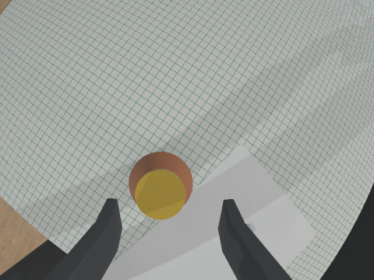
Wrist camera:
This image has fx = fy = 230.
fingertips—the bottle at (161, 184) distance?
0.8 in.
